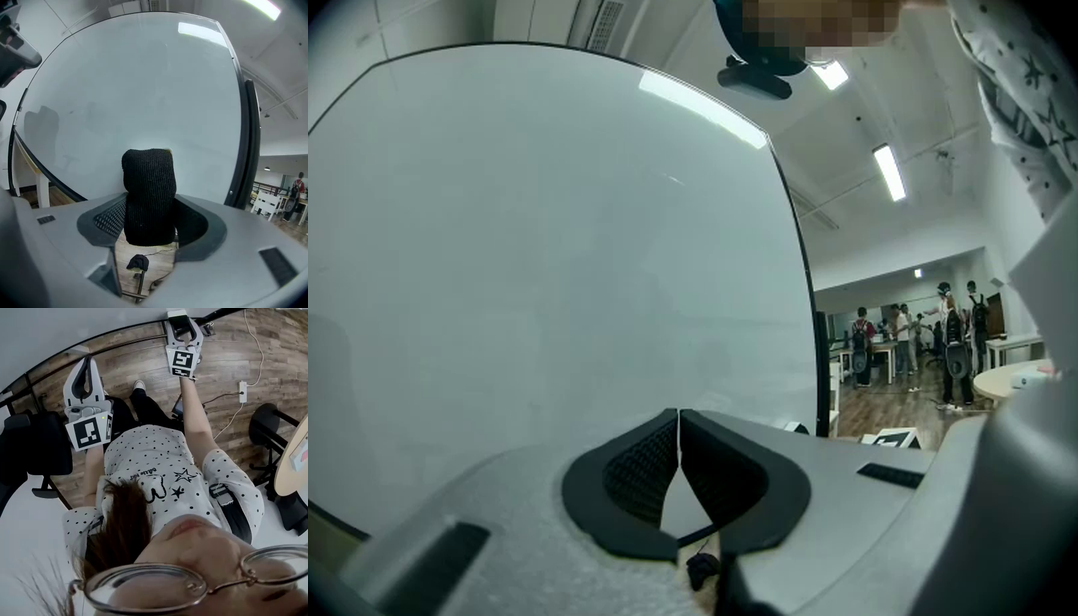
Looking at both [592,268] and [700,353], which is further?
[700,353]

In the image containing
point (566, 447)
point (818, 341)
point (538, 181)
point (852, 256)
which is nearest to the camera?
point (566, 447)

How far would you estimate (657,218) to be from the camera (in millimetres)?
240

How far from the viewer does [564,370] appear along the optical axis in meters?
0.157

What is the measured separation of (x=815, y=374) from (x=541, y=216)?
1.701 ft

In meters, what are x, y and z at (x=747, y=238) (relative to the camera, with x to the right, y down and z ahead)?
(0.092, -0.117, 0.328)

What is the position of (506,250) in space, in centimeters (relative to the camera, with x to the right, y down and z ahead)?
(-17.4, -5.6, 14.2)

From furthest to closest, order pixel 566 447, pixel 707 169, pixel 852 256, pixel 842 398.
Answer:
pixel 852 256 > pixel 842 398 > pixel 707 169 > pixel 566 447

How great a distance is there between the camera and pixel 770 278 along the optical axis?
341 mm

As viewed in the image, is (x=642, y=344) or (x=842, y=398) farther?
(x=842, y=398)

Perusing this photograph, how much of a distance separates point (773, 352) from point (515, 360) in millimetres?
336

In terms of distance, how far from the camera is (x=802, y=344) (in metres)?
0.367

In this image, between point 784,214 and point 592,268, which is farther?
point 784,214

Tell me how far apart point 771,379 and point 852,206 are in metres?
4.606

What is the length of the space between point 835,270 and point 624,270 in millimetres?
5112

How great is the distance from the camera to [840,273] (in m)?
3.970

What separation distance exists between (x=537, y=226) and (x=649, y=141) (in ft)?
0.733

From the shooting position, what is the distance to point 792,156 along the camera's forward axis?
91.49 inches

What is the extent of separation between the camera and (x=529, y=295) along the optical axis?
0.150 meters

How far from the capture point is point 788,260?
39.0 cm

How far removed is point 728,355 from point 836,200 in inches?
171.19

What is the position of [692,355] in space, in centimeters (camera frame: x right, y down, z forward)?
(0.0, 5.6, 23.2)

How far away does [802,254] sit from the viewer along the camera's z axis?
0.433 metres
